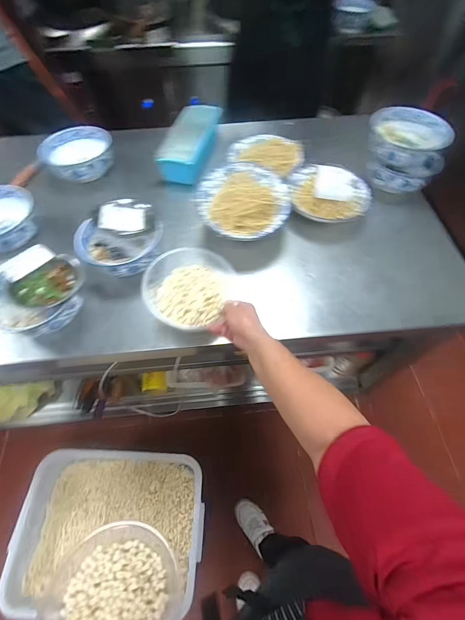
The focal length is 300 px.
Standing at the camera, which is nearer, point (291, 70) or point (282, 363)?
point (282, 363)

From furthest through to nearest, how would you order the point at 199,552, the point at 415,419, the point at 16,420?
1. the point at 415,419
2. the point at 16,420
3. the point at 199,552

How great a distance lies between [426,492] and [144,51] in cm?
185.4

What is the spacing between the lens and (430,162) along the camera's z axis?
0.734 meters

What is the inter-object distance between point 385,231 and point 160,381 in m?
0.829

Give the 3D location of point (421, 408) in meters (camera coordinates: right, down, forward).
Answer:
(0.761, 0.395, 1.193)

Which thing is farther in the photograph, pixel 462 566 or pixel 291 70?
pixel 291 70

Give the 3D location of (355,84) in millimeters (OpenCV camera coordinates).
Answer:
(638, -1167, 1536)

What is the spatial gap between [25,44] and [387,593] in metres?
1.551

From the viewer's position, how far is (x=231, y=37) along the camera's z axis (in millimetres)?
1404

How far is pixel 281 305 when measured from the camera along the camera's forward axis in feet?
2.157

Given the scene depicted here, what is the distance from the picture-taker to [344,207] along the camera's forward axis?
69.2 cm

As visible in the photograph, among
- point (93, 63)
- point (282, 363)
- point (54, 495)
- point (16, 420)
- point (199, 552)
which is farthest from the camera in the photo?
point (93, 63)

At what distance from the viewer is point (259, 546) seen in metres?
0.969

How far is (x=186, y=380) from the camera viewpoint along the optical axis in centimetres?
101.5

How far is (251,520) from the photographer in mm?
1030

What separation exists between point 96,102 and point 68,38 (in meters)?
0.247

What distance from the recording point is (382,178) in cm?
73.6

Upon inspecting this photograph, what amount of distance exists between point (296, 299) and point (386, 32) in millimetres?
1509

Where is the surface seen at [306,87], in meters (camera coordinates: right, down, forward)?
(0.345, -1.039, 1.385)

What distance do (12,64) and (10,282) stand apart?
0.951 metres

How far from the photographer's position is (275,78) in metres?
1.422
